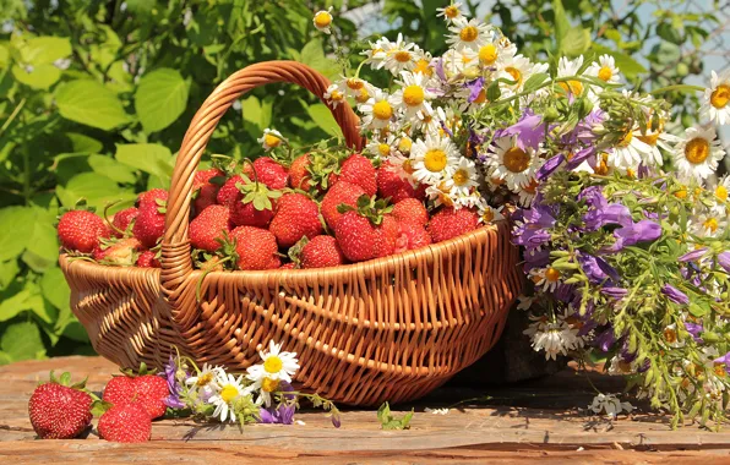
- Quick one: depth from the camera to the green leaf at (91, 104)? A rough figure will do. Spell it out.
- Forty-two inches.
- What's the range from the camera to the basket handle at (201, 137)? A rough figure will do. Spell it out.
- Twenty-nine inches.
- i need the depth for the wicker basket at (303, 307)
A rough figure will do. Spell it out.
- Twenty-eight inches.
